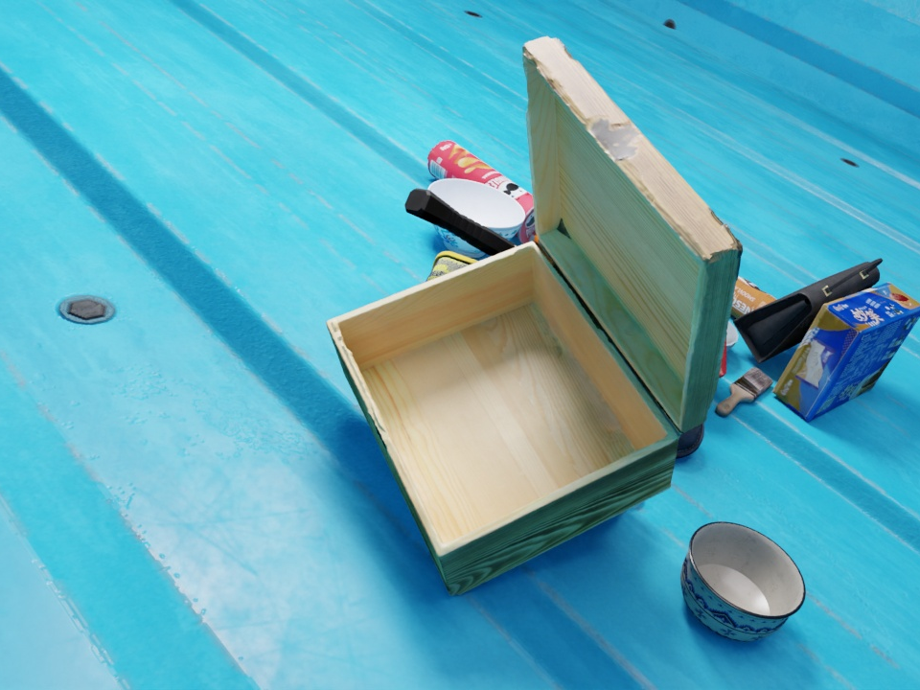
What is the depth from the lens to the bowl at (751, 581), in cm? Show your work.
Edge pixels: (680, 582), (804, 582)
Actual size across the line of sight ~ 11.7 cm
Apparent size = 804 - 680 = 124 px
Focal length ~ 880 px
Depth = focal length * actual size / apparent size = 880 * 11.7 / 124 = 83.0 cm
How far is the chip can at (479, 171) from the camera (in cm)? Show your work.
Edge pixels: (429, 152), (534, 232)
Actual size across the line of sight ~ 21.2 cm
Apparent size = sqrt((534 - 429)**2 + (232 - 152)**2) = 132 px
Depth = focal length * actual size / apparent size = 880 * 21.2 / 132 = 141.3 cm
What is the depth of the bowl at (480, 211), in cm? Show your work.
Edge pixels: (428, 186), (525, 217)
Actual size across the line of sight ~ 14.9 cm
Apparent size = sqrt((525 - 428)**2 + (217 - 186)**2) = 102 px
Depth = focal length * actual size / apparent size = 880 * 14.9 / 102 = 128.5 cm
